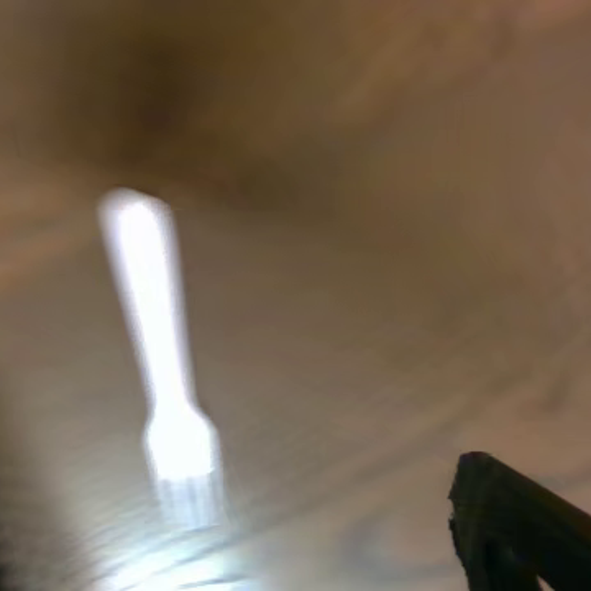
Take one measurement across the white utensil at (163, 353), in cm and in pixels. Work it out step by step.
Physical size ≈ 16.6 cm
Opposite edges: (132, 192), (197, 527)
Size in pixels = √((197 - 132)² + (527 - 192)²) = 341 px
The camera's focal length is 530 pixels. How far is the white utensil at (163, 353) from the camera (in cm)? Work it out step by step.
Depth = focal length · physical size / size in pixels = 530 · 16.6 / 341 = 25.8 cm
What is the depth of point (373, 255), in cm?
26.6
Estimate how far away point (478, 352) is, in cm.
26.6
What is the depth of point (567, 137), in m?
0.27
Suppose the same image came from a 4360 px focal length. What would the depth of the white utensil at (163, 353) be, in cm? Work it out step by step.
Depth = focal length · physical size / size in pixels = 4360 · 16.6 / 341 = 212.2 cm
